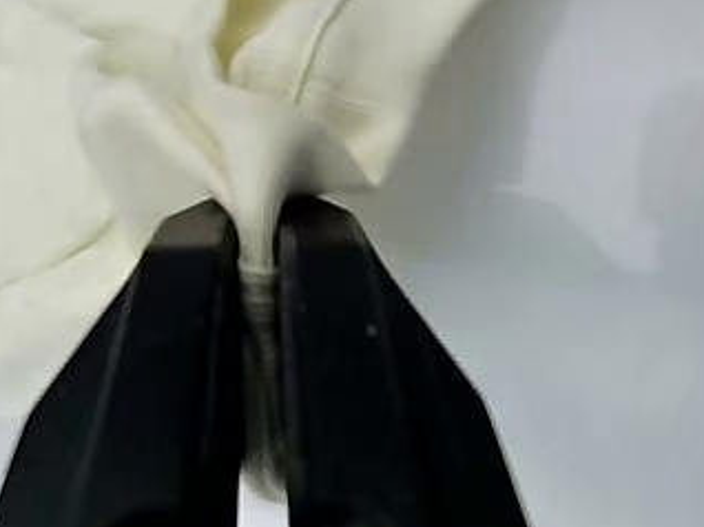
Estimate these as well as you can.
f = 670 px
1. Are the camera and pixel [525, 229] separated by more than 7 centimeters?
Yes
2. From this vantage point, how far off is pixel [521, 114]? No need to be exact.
Maybe 16 centimeters.
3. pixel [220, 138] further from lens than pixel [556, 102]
No
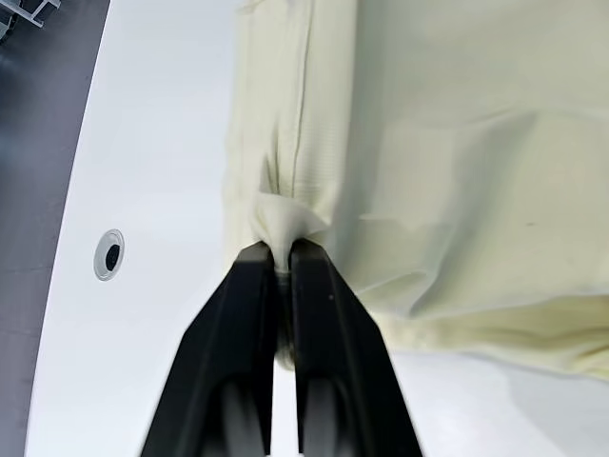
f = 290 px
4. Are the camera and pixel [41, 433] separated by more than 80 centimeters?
No
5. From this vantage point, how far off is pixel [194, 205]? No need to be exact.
Maybe 30 centimeters.
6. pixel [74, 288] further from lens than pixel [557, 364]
Yes
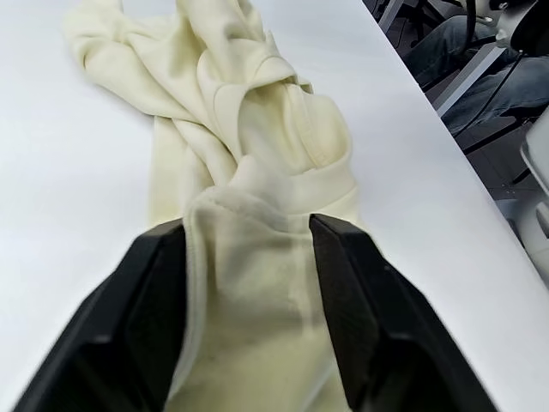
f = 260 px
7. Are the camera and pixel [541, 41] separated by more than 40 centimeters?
No
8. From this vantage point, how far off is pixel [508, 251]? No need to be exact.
Maybe 19 centimeters.
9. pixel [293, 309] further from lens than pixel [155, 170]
No
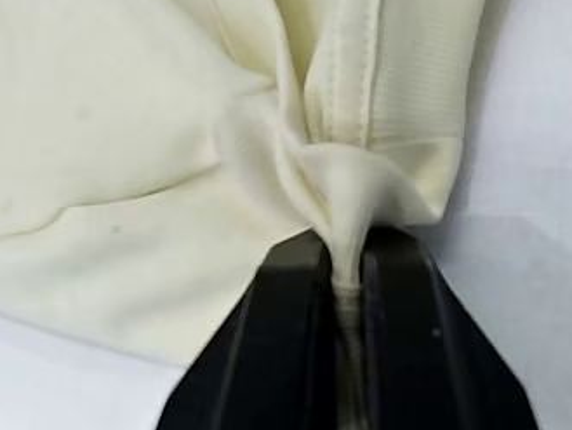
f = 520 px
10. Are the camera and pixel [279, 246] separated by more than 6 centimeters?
Yes
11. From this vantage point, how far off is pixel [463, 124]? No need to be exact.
Maybe 9 centimeters.
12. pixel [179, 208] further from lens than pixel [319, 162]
Yes
